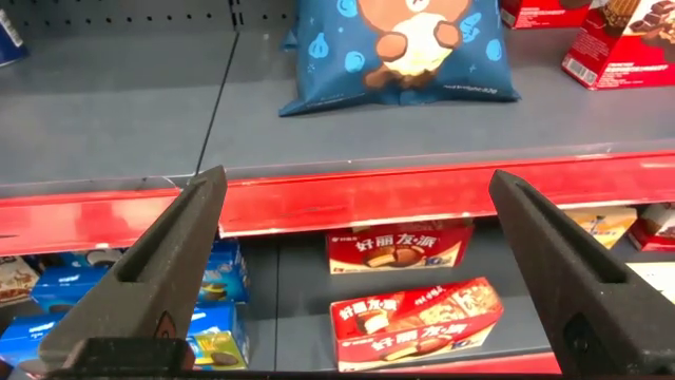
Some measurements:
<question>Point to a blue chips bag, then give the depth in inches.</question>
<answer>(396, 48), 11.0 inches</answer>
